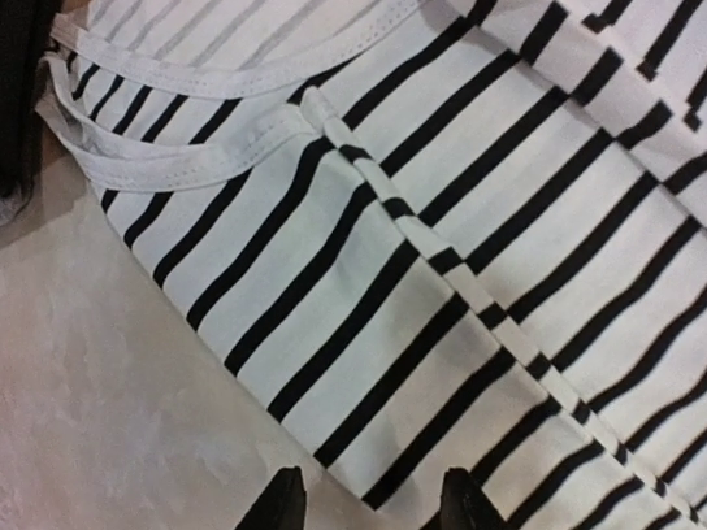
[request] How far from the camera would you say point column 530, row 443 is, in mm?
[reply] Approx. 111 millimetres
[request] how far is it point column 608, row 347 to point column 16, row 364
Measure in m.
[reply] Approx. 0.235 metres
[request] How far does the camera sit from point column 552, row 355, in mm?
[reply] Approx. 112 millimetres
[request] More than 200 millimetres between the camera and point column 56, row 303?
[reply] No
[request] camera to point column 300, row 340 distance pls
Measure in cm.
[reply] Approx. 12.8 centimetres
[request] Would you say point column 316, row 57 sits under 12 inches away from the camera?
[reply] Yes
